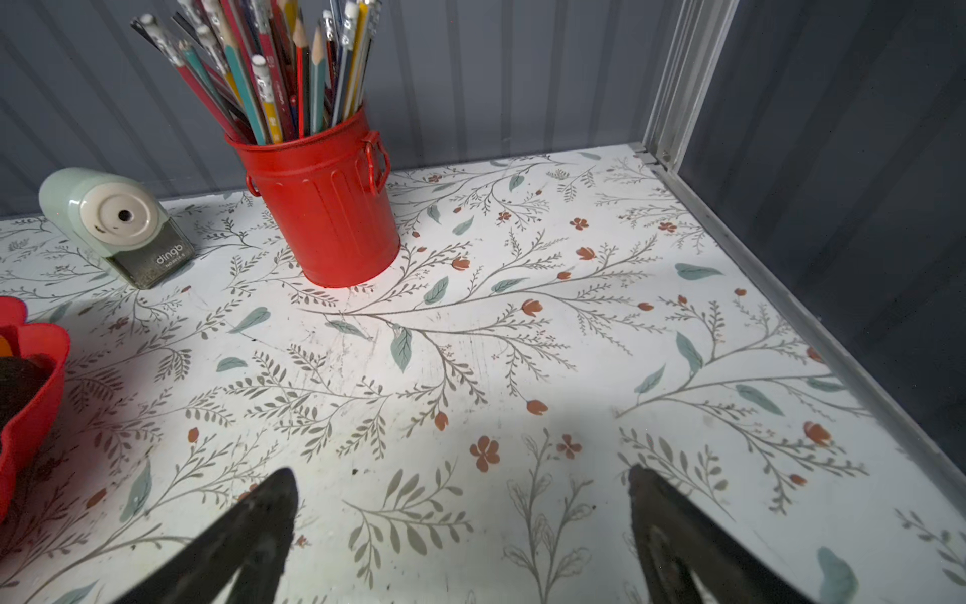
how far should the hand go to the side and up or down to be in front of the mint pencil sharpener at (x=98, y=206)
That's 275 mm left and 28 mm up.

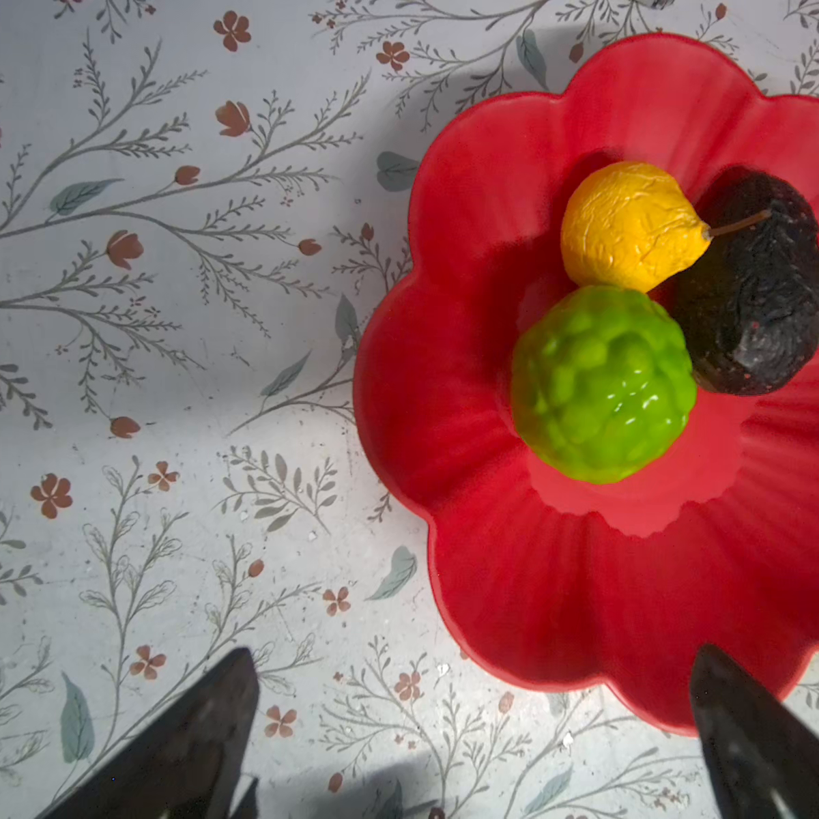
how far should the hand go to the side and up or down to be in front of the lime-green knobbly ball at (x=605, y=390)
That's 47 mm right and 23 mm up.

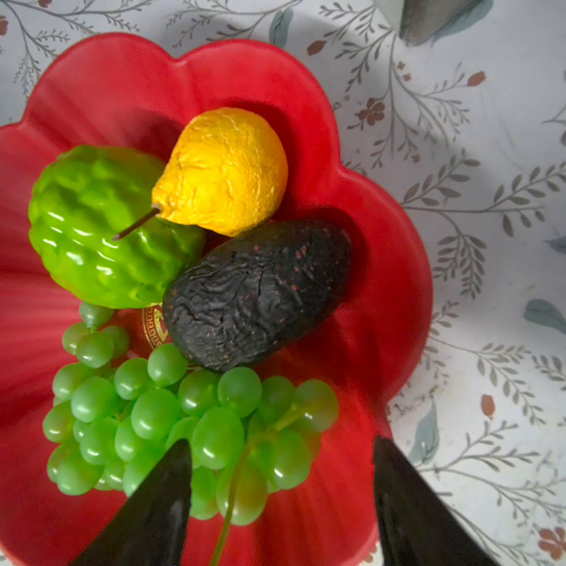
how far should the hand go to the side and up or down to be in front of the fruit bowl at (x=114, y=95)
That's 85 mm left and 91 mm up.

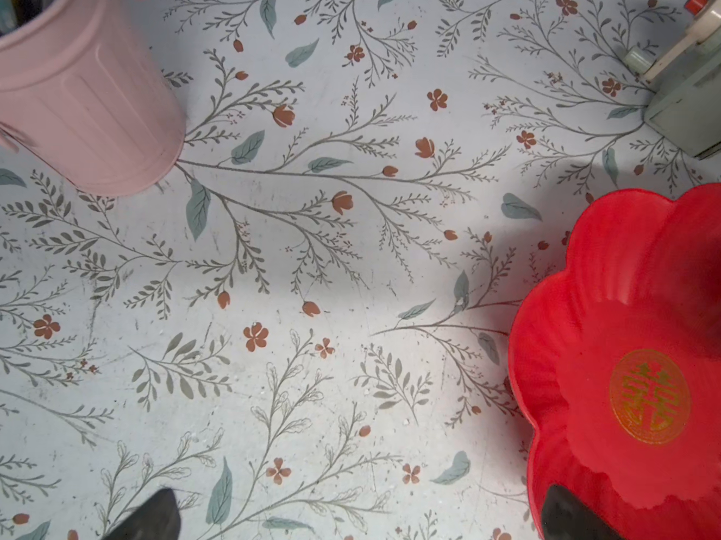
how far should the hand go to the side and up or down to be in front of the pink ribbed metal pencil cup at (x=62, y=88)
That's 130 mm left and 93 mm up.

